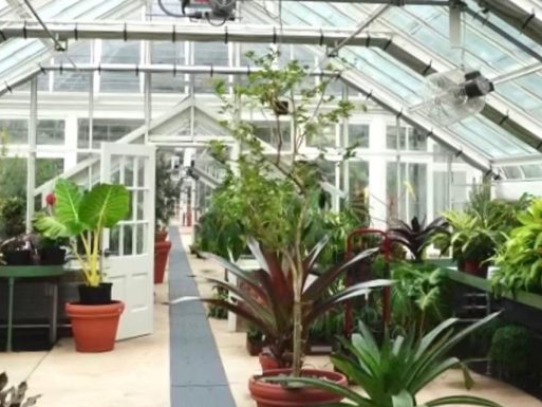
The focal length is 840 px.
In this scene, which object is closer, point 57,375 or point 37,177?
point 57,375

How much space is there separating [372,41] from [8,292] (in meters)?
5.37

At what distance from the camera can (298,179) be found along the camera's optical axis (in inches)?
213

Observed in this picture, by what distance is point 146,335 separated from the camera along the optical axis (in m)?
8.95

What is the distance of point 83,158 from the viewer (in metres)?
13.7

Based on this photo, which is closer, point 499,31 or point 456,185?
point 499,31

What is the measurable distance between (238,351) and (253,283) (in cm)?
327

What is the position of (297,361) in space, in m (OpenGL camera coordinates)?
(0.14, -0.85, -4.53)

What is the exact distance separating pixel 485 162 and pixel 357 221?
229 inches

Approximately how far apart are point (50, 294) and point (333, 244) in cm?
278

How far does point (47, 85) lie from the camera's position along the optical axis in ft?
45.5

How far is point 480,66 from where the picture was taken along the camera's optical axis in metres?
10.7

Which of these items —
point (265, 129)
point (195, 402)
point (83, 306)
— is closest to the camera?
point (195, 402)

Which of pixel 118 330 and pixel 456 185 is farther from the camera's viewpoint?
pixel 456 185

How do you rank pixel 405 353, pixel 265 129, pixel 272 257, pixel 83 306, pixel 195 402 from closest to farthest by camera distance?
pixel 405 353
pixel 272 257
pixel 195 402
pixel 83 306
pixel 265 129

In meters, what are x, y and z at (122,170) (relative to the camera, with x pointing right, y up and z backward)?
(-1.49, 0.33, -8.79)

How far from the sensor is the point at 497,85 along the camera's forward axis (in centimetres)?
1082

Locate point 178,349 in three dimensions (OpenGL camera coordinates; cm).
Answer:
(-87, -139, -809)

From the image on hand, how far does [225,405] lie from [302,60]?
9348 millimetres

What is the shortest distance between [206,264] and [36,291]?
943cm

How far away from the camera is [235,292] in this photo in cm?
480

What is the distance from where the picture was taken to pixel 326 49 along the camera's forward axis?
11757mm

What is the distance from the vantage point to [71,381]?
6.62 m
